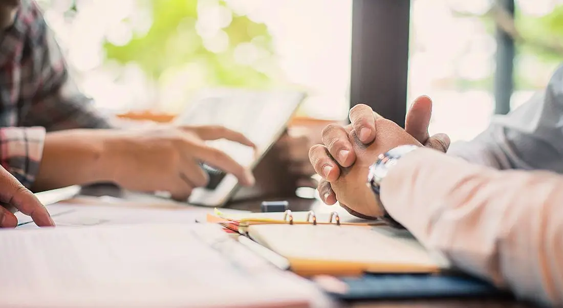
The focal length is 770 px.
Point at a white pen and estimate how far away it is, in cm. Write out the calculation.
Position in the image: (265, 253)
Opposite edges: (238, 237), (288, 267)
Apparent size = √((288 − 238)² + (267 − 237)²) = 58 px
True size ≈ 4.1 cm
Distance = focal length × true size ÷ apparent size = 770 × 4.1 ÷ 58 = 54.4 cm
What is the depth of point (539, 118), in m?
0.853
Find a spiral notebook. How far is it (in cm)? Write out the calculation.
Position in the image: (336, 244)
Opposite edges: (208, 220), (448, 263)
Apparent size = √((448 − 208)² + (263 − 220)²) = 244 px
True size ≈ 18.0 cm
Distance = focal length × true size ÷ apparent size = 770 × 18.0 ÷ 244 = 56.8 cm
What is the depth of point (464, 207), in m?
0.517
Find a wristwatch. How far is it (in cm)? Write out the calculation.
Position in the image: (381, 174)
Opposite edges: (379, 218), (391, 149)
Apparent size = √((391 − 379)² + (218 − 149)²) = 70 px
True size ≈ 5.7 cm
Distance = focal length × true size ÷ apparent size = 770 × 5.7 ÷ 70 = 62.7 cm
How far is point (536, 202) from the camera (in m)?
0.493
